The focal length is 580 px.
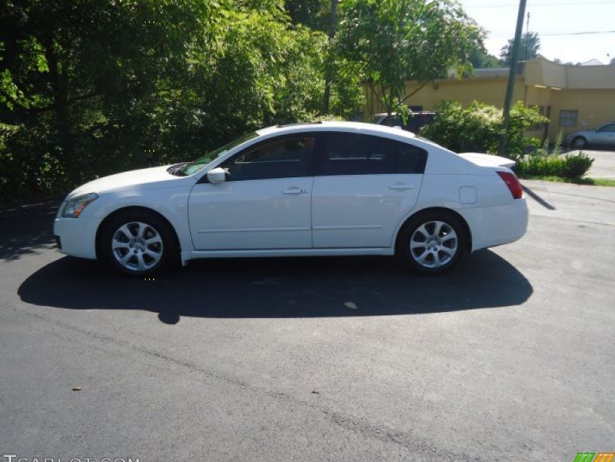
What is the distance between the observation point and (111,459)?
124 inches

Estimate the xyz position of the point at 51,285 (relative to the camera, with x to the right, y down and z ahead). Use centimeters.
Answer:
(-265, 56, 603)

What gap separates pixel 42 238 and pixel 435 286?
17.7ft

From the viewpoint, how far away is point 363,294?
5765 millimetres

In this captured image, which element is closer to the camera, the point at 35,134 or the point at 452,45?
the point at 35,134

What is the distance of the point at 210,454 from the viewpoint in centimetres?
317

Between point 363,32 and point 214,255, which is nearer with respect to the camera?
point 214,255

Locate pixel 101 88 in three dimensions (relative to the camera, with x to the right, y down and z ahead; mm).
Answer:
(-4045, -2792, 11452)

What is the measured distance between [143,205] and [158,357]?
2.20m

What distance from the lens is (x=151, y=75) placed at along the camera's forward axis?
35.7ft

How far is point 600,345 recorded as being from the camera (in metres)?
4.65

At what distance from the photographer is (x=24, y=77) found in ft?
36.7

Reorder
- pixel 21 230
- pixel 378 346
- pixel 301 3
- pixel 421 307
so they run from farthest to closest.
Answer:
pixel 301 3, pixel 21 230, pixel 421 307, pixel 378 346

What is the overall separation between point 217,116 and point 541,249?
6.73 meters

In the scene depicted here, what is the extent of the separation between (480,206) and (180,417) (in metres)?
4.03

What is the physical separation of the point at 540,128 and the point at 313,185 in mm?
28573

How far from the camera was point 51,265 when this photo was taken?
6729 mm

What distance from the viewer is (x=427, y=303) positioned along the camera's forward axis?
5540 mm

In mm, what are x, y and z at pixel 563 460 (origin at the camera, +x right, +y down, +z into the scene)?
(1407, 1263, 3153)

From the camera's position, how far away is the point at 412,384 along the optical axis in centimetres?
395

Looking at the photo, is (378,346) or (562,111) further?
(562,111)

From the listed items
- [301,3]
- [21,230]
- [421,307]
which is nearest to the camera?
[421,307]

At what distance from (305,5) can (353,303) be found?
2613 cm
